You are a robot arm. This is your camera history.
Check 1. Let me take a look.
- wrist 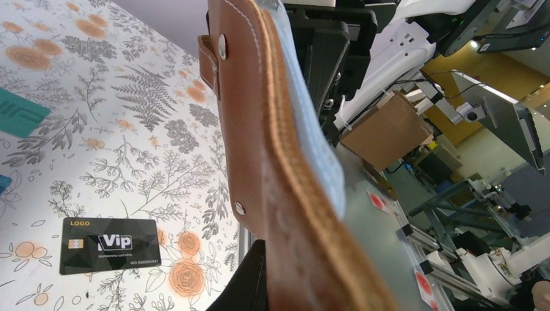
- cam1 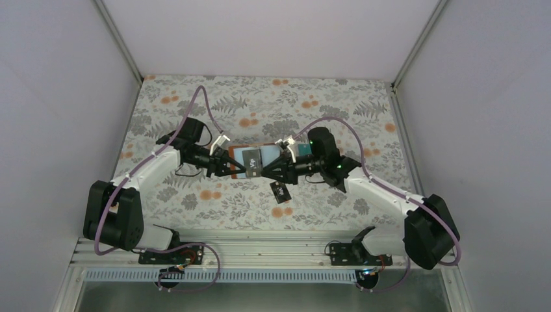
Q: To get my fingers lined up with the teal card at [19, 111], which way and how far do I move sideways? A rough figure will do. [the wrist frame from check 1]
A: 27cm left
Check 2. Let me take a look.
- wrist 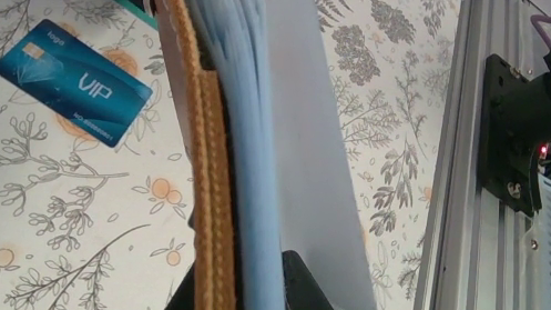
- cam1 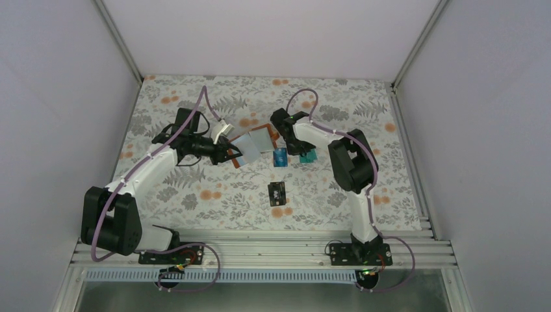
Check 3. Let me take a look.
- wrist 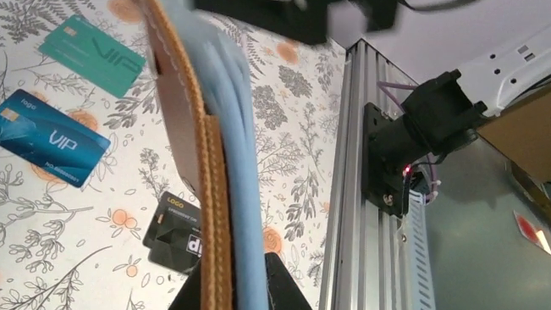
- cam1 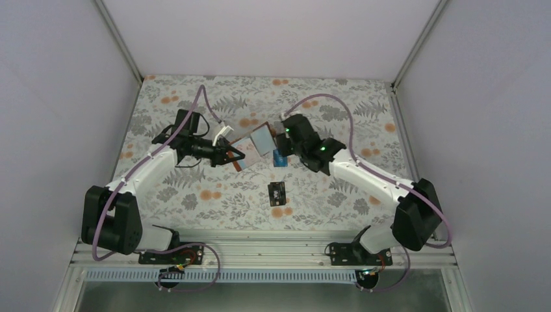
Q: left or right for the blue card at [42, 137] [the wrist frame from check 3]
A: left
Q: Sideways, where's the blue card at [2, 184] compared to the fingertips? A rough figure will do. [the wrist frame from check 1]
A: 24cm left
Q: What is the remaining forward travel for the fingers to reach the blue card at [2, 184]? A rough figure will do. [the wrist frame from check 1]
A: 13cm
